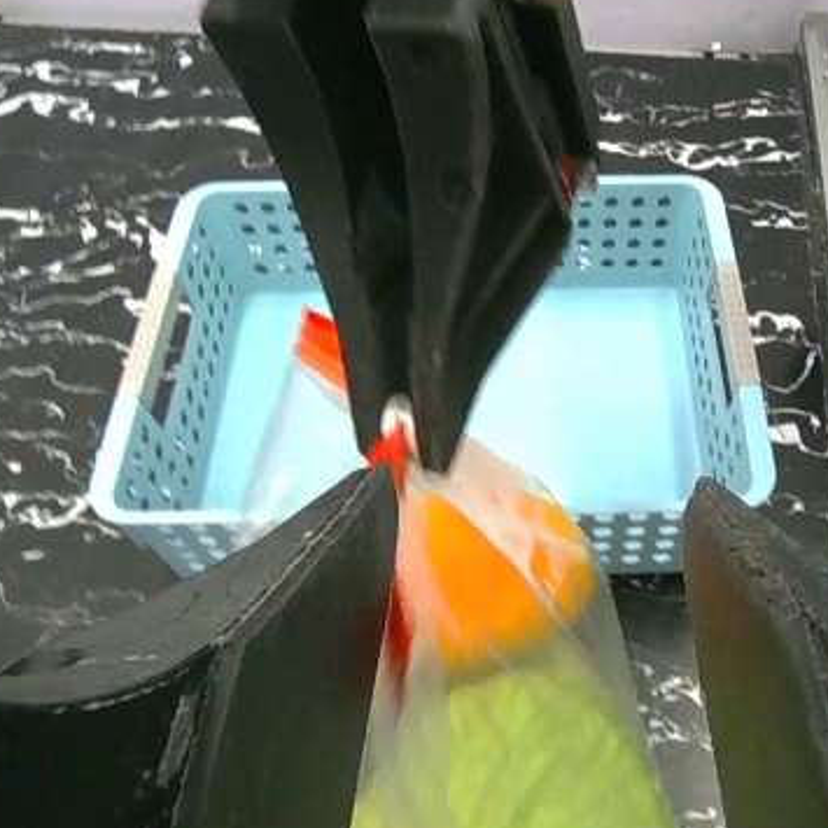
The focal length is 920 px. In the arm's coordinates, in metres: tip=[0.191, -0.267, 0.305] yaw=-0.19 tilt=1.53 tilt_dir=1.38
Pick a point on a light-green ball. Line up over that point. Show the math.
Light-green ball: pixel (511, 819)
Spot straight below the gripper: (531, 749)
Offset right in the image ≈ -0.005 m
Offset up in the image ≈ -0.018 m
Image right, in the arm's axes = (cos(yaw), sin(yaw)) = (cos(-0.19), sin(-0.19)) = (0.982, -0.189)
Image up, in the arm's axes = (-sin(yaw), cos(yaw)) = (0.189, 0.982)
Move = offset right × image right + offset up × image up = -0.005 × (0.982, -0.189) + (-0.018) × (0.189, 0.982) = (-0.008, -0.017) m
Goal = tip + move = (0.191, -0.267) + (-0.008, -0.017) = (0.183, -0.284) m
Length of the move = √((-0.008)² + (-0.017)²) = 0.019 m
Lined up to begin with (within 0.02 m)? 0.019 < 0.02, so yes
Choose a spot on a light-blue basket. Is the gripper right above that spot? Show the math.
Light-blue basket: pixel (621, 395)
Spot straight below the gripper: (531, 749)
Offset right in the image ≈ 0.047 m
Offset up in the image ≈ 0.236 m
Image right, in the arm's axes = (cos(yaw), sin(yaw)) = (cos(-0.19), sin(-0.19)) = (0.982, -0.189)
Image up, in the arm's axes = (-sin(yaw), cos(yaw)) = (0.189, 0.982)
Move = offset right × image right + offset up × image up = 0.047 × (0.982, -0.189) + 0.236 × (0.189, 0.982) = (0.091, 0.223) m
Goal = tip + move = (0.191, -0.267) + (0.091, 0.223) = (0.282, -0.044) m
Length of the move = √(0.091² + 0.223²) = 0.241 m
Lined up (within 0.02 m)? 0.241 ≥ 0.02, so no
